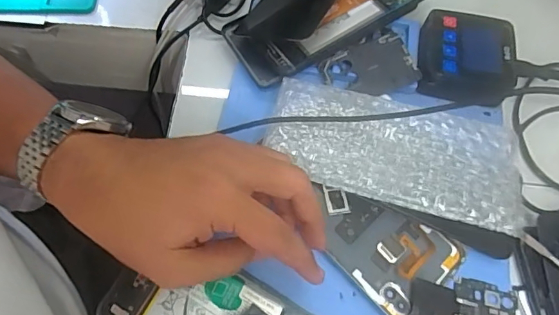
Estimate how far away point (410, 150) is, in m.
0.325
